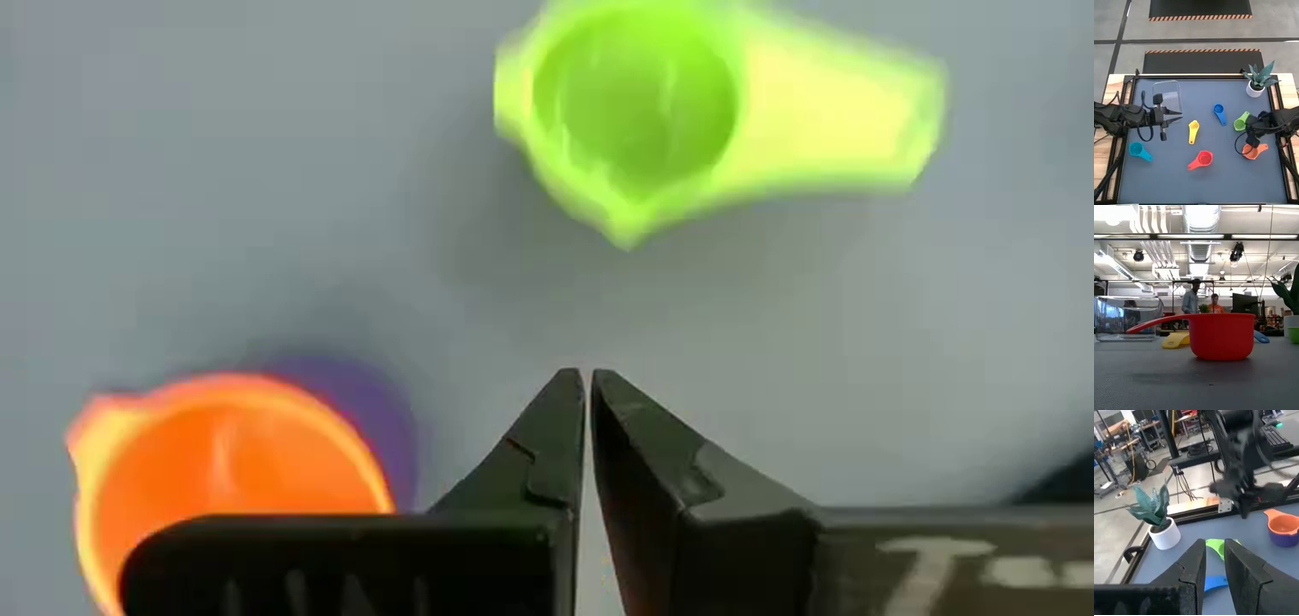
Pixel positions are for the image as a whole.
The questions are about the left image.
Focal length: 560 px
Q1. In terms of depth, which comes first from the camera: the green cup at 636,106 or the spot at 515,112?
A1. Between the green cup at 636,106 and the spot at 515,112, the one more in the foreground is the spot at 515,112.

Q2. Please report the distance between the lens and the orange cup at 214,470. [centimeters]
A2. The orange cup at 214,470 sits 16.6 centimeters from the camera.

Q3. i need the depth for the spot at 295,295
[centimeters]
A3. From where the picture was taken, the spot at 295,295 is about 19.9 centimeters away.

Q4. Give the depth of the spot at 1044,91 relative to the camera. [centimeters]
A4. Along the camera's viewing axis, the spot at 1044,91 is 19.4 centimeters out.

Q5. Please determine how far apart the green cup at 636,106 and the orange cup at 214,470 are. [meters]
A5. Taking depth into account, the green cup at 636,106 and the orange cup at 214,470 are 0.176 meters apart.

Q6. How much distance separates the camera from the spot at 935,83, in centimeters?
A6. Looking through the camera, the spot at 935,83 is about 19.4 centimeters away.

